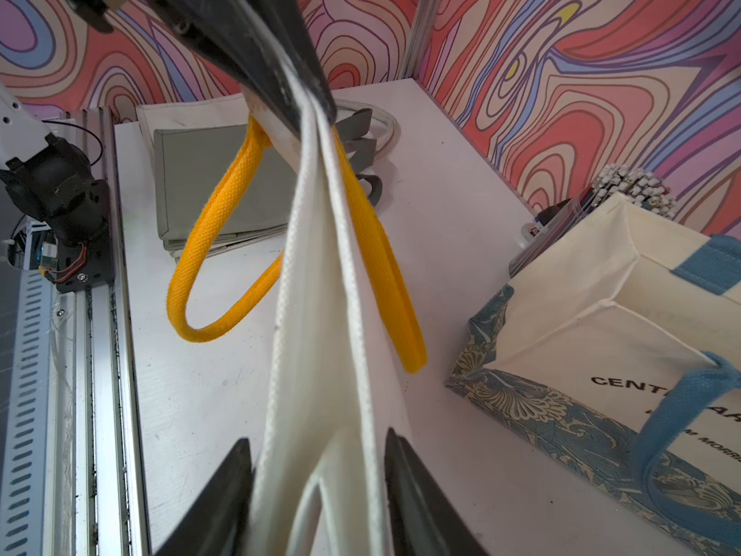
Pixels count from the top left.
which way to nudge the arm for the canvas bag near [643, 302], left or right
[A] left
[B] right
[B] right

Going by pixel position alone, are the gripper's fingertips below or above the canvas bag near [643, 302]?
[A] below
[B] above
[A] below

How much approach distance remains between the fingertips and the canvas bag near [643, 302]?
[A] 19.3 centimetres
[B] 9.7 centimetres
[A] 19.3 centimetres

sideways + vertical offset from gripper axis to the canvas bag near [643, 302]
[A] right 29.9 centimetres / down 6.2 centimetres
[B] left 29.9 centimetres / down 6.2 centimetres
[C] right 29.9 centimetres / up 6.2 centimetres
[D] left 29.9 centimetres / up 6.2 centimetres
[A] right 29.9 centimetres / down 6.2 centimetres

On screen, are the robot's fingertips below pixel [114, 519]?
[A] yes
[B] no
[B] no

